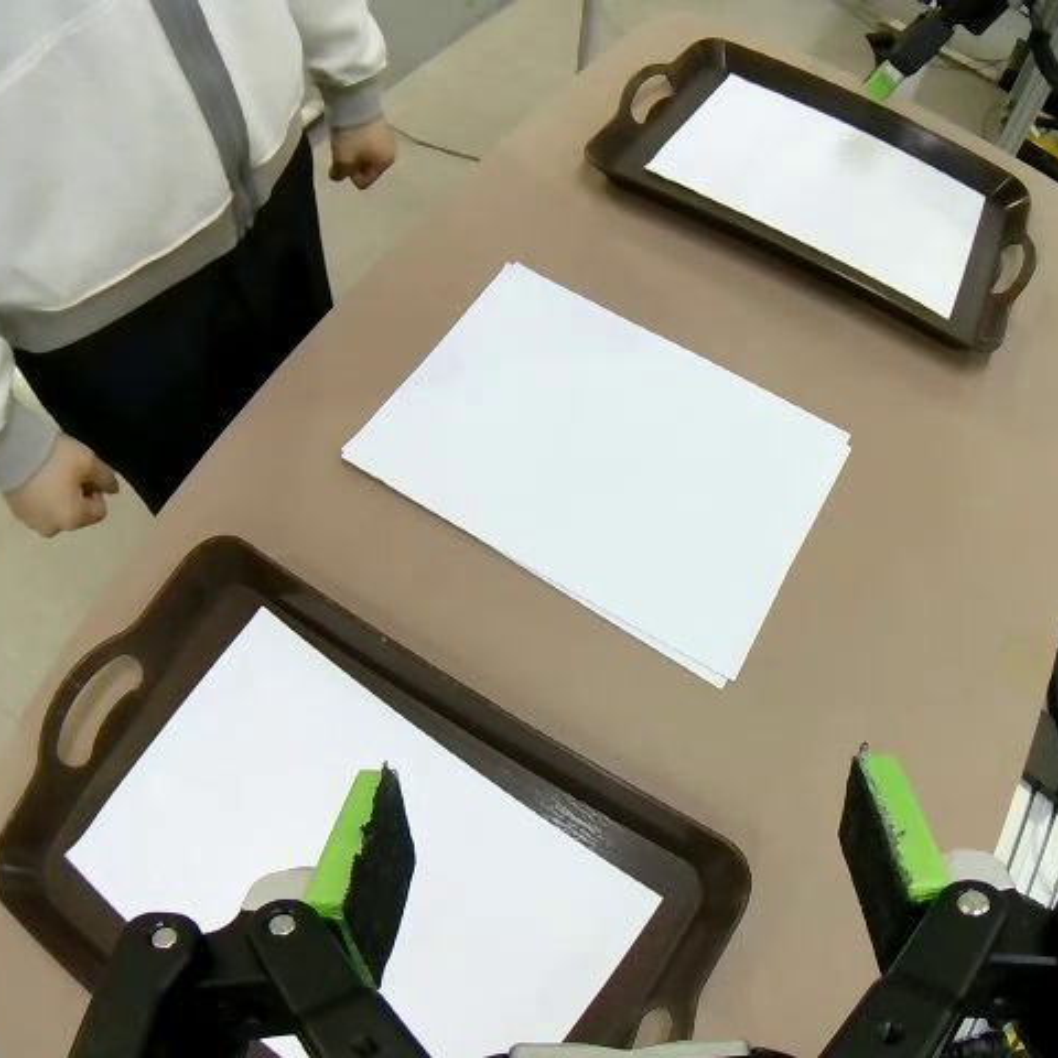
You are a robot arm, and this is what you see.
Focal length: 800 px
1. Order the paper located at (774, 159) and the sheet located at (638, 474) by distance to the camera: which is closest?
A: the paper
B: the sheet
B
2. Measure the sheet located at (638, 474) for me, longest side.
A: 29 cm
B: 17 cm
A
